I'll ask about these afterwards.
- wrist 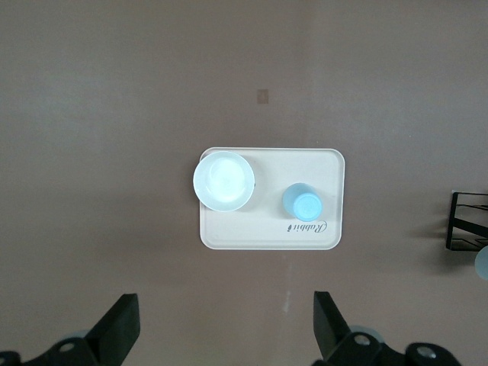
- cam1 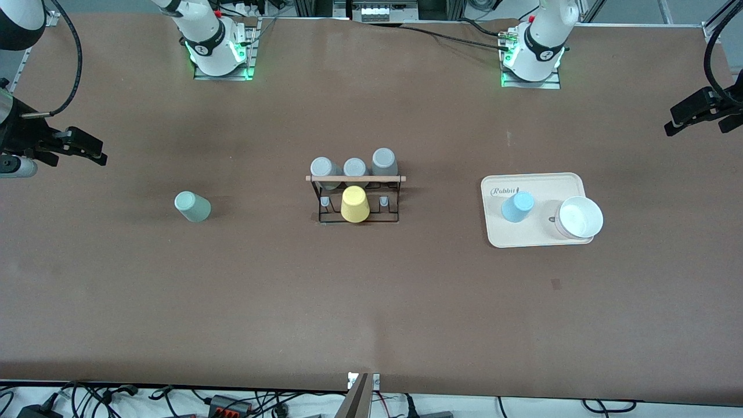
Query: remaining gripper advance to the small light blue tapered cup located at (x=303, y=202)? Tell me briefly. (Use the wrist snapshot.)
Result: 0.389 metres from the fingertips.
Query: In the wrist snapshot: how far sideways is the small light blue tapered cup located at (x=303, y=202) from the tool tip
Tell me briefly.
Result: Just about 0.115 metres to the right.
